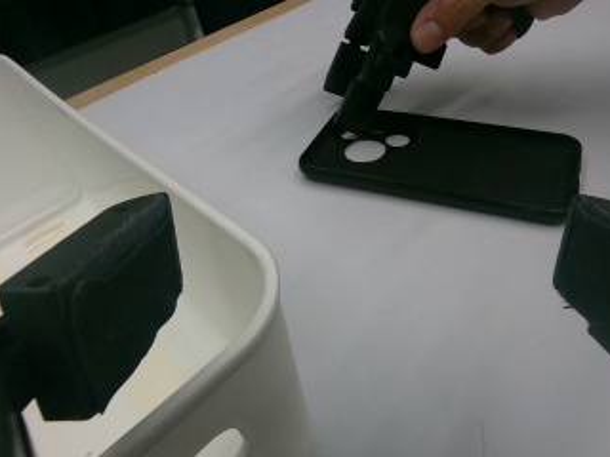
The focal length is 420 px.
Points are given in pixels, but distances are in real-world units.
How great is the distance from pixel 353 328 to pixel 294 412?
6.8 cm

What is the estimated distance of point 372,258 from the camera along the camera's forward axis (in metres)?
0.218

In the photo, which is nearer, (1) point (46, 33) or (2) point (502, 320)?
(2) point (502, 320)

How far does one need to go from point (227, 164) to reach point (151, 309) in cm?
23.4

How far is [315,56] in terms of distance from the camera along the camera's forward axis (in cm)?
43.4

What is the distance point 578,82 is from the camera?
31.5cm

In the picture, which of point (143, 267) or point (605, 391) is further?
point (605, 391)

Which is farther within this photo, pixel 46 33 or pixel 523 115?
pixel 46 33

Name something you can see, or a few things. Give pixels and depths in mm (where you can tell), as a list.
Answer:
- white bin [223, 250]
- phone case [469, 166]: 258 mm

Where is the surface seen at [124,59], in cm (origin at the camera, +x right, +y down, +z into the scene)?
(-72.2, -68.1, 172.7)

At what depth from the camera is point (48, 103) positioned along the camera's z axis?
201 mm

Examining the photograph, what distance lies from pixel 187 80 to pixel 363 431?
0.389m

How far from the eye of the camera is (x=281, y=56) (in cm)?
44.8

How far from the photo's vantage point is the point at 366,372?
172 mm

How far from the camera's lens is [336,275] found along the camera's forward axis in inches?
8.41

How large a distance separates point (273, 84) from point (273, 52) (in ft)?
0.282

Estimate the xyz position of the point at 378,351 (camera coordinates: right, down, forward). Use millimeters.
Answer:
(32, 54, 178)

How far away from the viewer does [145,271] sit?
0.081m
